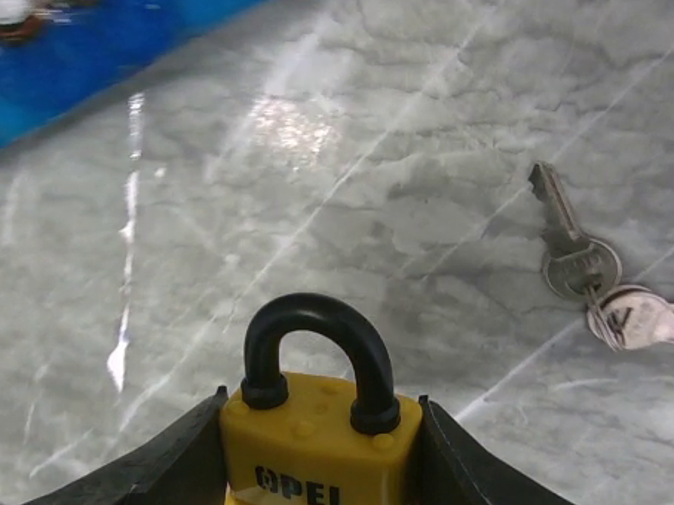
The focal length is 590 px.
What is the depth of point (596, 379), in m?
0.17
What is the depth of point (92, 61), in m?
0.12
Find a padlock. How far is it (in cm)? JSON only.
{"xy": [318, 446], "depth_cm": 11.9}
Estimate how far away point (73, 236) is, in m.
0.18
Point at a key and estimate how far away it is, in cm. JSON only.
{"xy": [581, 263], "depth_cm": 15.2}
